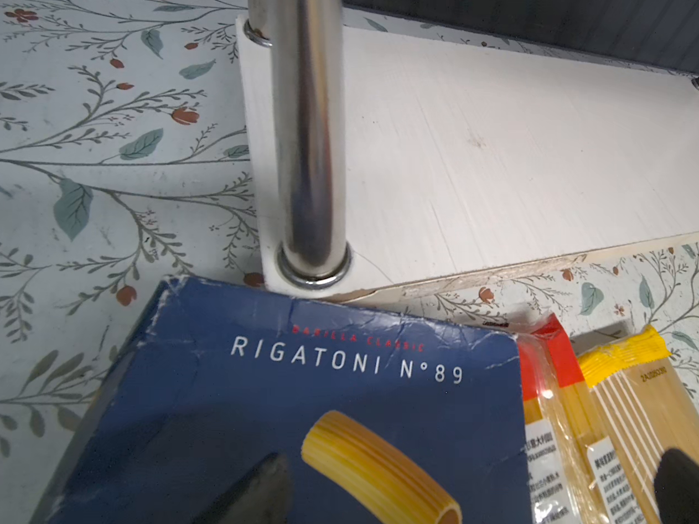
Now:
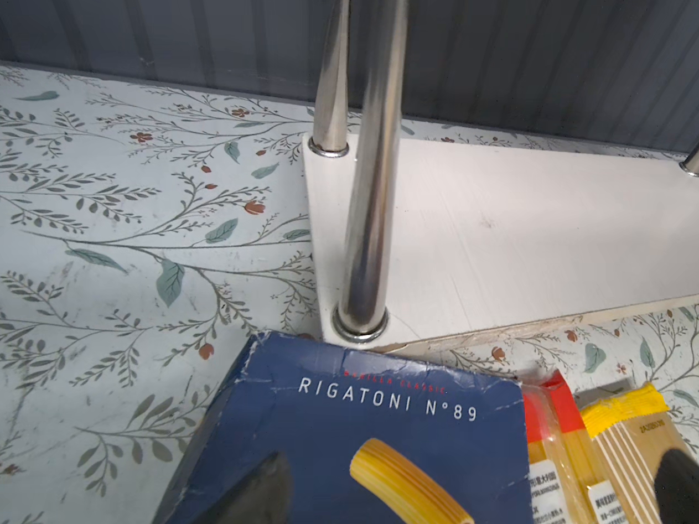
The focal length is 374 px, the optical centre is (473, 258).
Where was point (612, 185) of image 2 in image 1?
[619, 102]
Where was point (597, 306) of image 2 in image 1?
[603, 243]
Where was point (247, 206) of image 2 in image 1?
[175, 113]
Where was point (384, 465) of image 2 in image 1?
[347, 443]
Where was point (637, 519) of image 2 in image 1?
[637, 475]
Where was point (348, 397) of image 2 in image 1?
[299, 359]
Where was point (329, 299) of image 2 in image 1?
[271, 233]
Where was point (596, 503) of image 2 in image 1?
[595, 463]
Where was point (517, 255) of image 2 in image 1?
[512, 181]
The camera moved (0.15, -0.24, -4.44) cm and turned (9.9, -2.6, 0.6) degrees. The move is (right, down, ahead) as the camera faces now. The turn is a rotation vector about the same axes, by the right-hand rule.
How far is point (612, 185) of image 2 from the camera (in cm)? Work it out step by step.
Match in image 1: (619, 102)
Lens distortion: small, but non-square pixels can throw off triangulation
Estimated depth ≈ 40.6 cm
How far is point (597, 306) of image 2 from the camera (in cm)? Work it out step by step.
Match in image 1: (603, 243)
Lens distortion: small
With the camera's turn undone = (603, 243) rotated by (-9.9, 2.6, -0.6) degrees = (624, 307)
Disparity in x = 624 - 597 = 27 px
Pixels from centre = 624 - 473 = 151 px
Depth = (focal length * move right - pixels from centre * move ahead) / disparity = (374 * 0.15 - 151 * (-4.44)) / 27 = (56.1 - (-670.44)) / 27 = 726.54 / 27 = 26.9 cm
